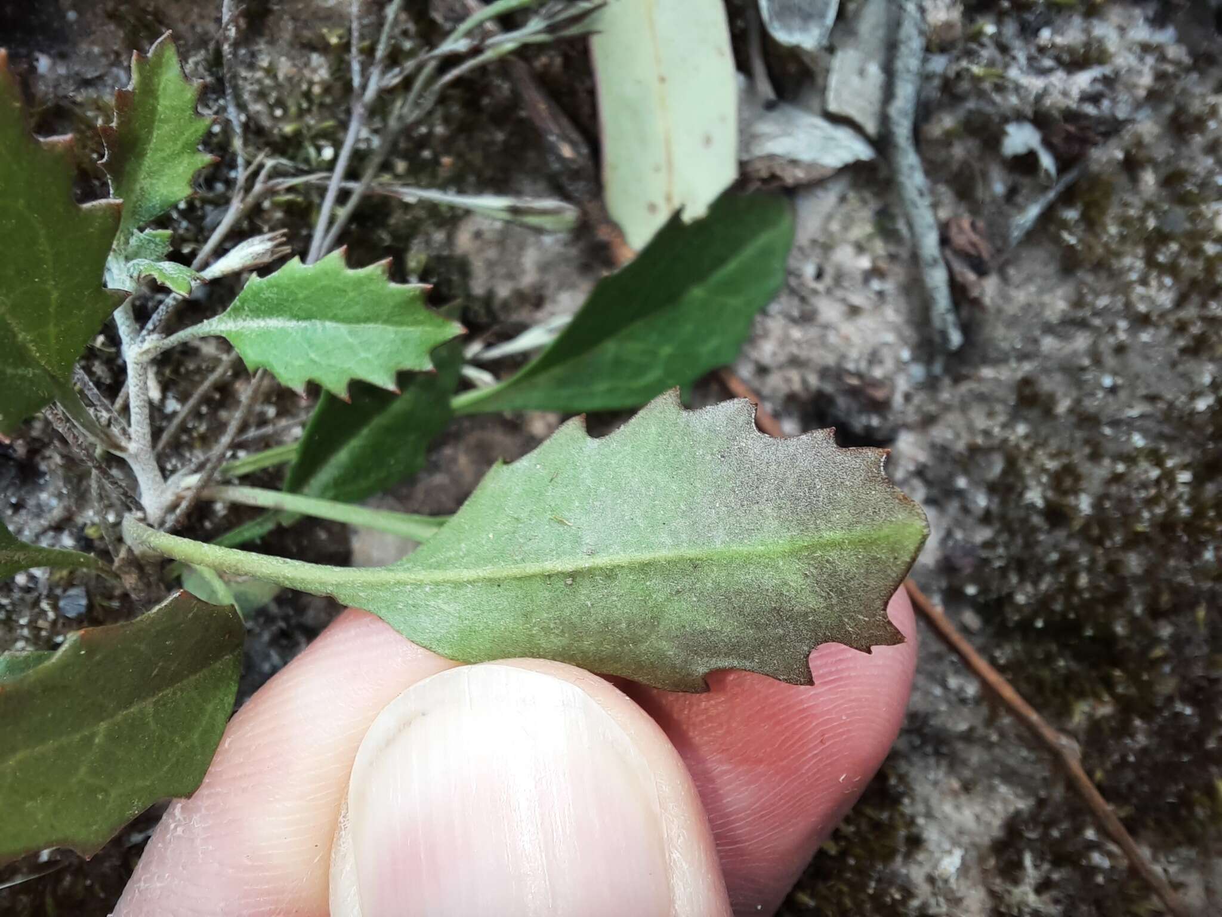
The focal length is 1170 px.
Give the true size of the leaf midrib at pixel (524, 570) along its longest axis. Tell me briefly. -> Around 3.9 cm, longest side.
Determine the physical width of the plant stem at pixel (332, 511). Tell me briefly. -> About 0.1 cm, judging by the image.
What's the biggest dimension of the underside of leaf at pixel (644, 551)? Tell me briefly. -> Probably 3.9 cm.
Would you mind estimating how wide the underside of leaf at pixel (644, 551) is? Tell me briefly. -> It's about 1.3 cm across.
